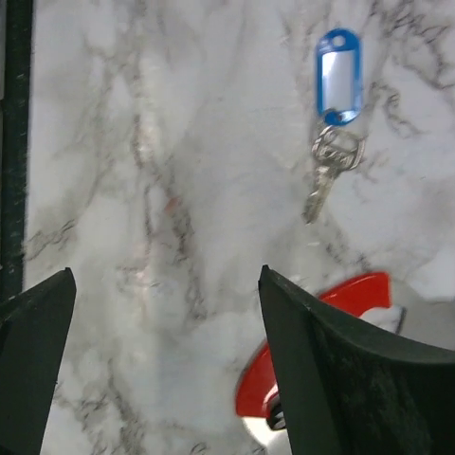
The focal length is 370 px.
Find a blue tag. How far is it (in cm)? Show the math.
Location: (337, 47)
Edges: (338, 28), (340, 125)
Size in the image = sqrt((340 - 338)^2 + (125 - 28)^2) = 97 px
Real size: about 4.9 cm
Depth = focal length * real size / size in the image = 370 * 4.9 / 97 = 18.7 cm
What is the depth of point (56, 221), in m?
0.229
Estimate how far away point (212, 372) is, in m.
0.226
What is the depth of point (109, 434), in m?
0.243
